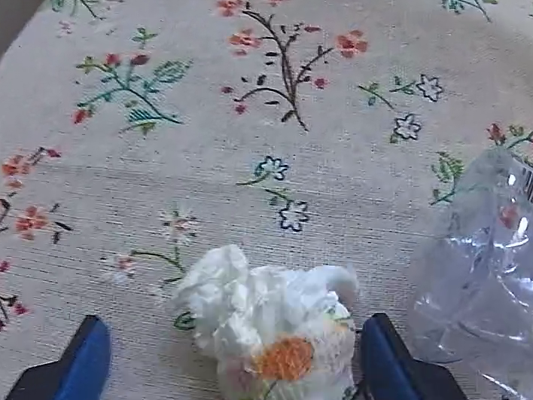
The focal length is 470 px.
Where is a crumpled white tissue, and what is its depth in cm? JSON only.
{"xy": [277, 358], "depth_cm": 9.6}
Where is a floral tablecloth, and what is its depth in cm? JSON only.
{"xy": [314, 56], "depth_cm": 14.6}
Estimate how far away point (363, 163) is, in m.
0.13
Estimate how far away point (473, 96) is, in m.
0.14
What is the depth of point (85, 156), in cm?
13.8
